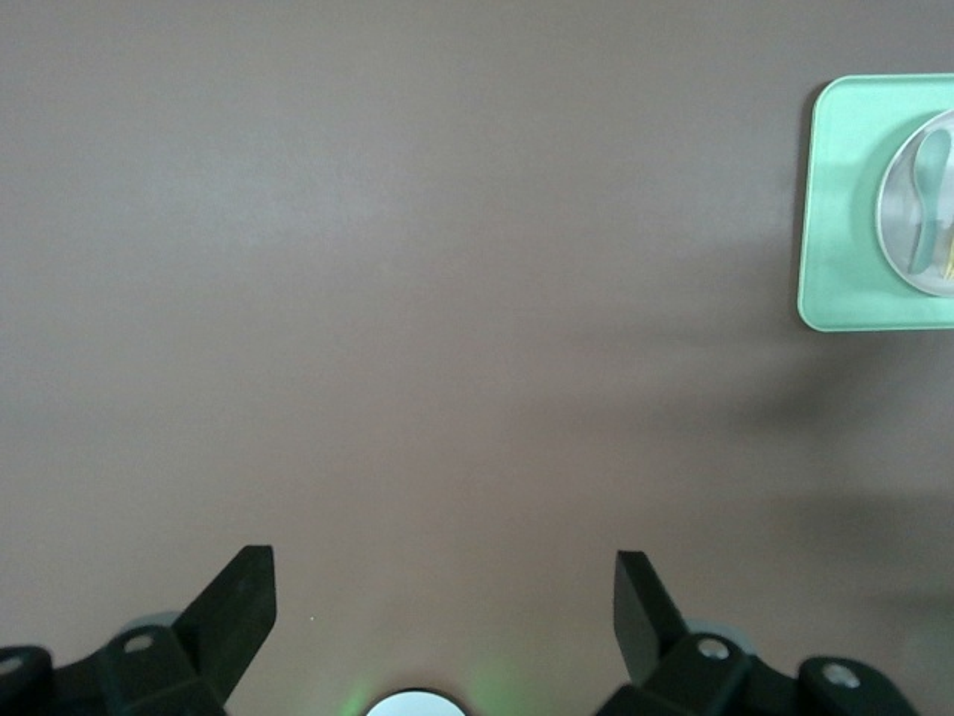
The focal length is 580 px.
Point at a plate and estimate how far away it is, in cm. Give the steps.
Position in the image: (902, 209)
Opposite edges: (914, 133), (914, 287)
Size in the image = 287 − 133 = 154 px
Physical size ≈ 15.7 cm
Depth = focal length × physical size ÷ size in the image = 580 × 15.7 ÷ 154 = 59.1 cm
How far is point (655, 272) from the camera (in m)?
0.631
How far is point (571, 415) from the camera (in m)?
0.658
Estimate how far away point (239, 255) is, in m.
0.618
